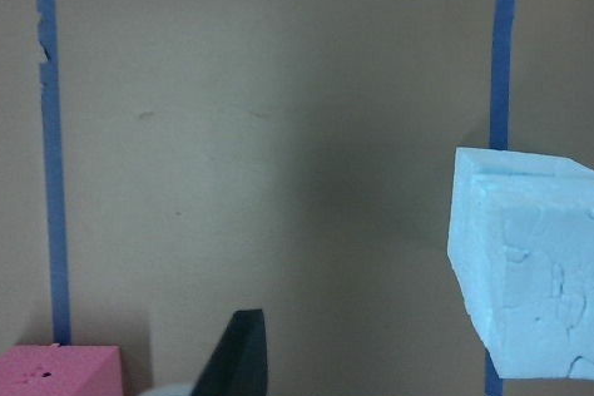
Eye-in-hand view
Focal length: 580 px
Projected onto the approach axis, the distance from the fingertips to the block at (553, 242) comes to 0.039 m.
Compared with the jaws, the block at (553, 242) is off to the right.
